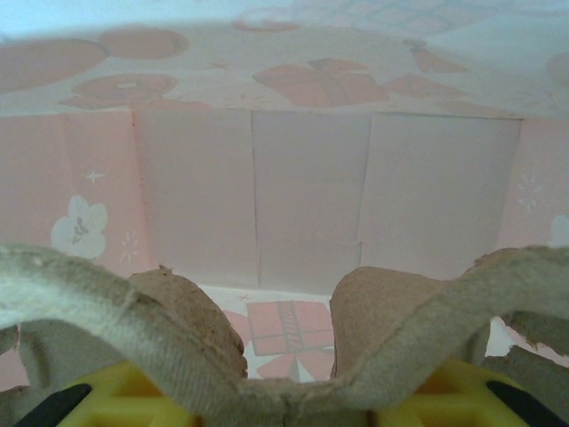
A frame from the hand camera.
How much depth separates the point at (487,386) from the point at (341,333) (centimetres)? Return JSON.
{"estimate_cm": 2.3}
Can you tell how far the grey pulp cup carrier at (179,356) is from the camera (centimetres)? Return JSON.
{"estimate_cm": 5.6}
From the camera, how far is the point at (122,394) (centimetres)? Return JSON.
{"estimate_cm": 6.1}
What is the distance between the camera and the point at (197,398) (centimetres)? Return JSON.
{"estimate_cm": 5.6}
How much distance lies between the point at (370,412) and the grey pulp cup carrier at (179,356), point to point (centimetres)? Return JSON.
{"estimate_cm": 3.4}
